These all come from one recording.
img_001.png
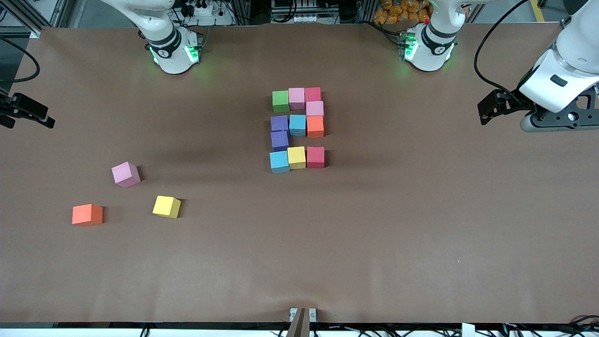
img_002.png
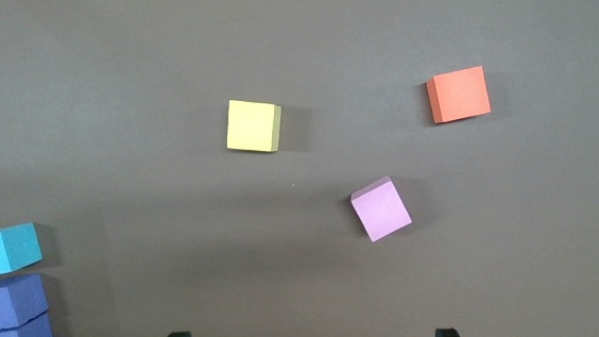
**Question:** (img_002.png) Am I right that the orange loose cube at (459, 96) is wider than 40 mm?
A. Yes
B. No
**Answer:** A. Yes

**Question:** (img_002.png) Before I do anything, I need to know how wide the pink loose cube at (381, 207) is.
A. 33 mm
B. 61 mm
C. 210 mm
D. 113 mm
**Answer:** B. 61 mm

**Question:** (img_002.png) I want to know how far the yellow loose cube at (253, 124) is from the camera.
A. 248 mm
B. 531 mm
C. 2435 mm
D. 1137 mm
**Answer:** B. 531 mm

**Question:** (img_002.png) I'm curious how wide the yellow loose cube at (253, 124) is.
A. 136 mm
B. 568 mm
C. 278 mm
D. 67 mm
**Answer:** D. 67 mm

